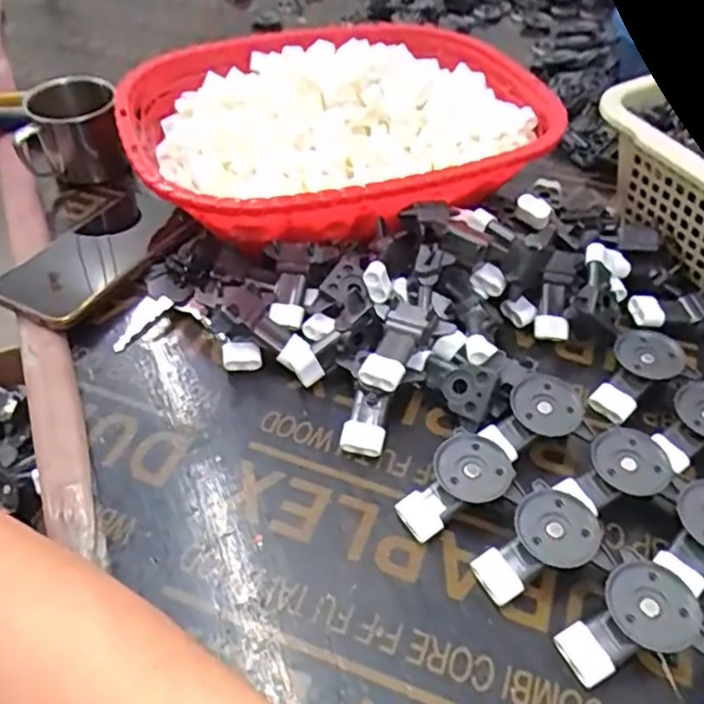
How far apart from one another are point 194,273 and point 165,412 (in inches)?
4.65

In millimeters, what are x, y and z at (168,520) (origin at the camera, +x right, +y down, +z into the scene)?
(-105, 96, 361)

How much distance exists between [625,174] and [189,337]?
36.5 centimetres

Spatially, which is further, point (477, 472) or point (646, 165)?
point (646, 165)

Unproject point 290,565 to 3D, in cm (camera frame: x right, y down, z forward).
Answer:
(-3.4, 11.7, 34.5)

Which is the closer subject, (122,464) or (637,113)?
(122,464)

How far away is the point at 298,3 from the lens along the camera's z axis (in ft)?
2.879

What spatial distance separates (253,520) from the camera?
0.361 m

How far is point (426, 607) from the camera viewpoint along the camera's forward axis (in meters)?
0.332

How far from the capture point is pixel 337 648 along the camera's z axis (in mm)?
318

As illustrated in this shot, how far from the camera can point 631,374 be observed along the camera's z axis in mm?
419

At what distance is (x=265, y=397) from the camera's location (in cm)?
42.3

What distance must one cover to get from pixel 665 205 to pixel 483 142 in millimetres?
153

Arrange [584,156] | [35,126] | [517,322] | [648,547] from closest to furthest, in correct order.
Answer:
[648,547], [517,322], [35,126], [584,156]

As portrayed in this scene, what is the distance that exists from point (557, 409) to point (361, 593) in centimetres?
16.2

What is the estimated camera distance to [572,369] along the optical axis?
46.0cm

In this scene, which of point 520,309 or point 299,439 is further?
point 520,309

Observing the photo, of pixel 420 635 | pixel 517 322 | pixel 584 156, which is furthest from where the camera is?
pixel 584 156

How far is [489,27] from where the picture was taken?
869 millimetres

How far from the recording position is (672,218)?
48.8 centimetres

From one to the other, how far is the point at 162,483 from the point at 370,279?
189 mm

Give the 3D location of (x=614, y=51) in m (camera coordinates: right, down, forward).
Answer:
(0.319, -0.366, 0.769)

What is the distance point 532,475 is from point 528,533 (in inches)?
1.60
